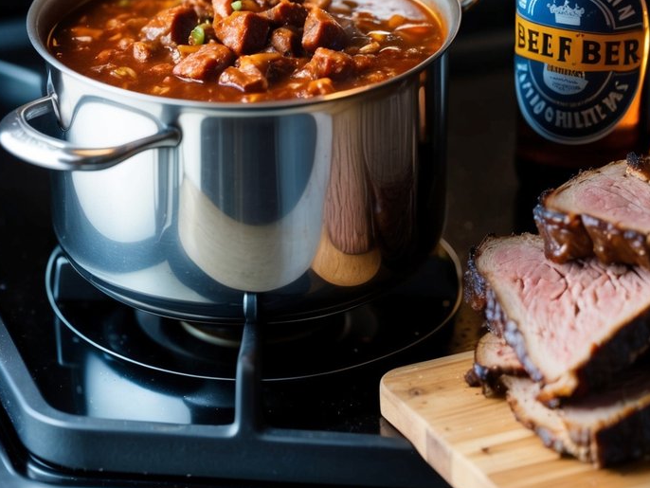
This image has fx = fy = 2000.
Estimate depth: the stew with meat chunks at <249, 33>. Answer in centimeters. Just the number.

82.7

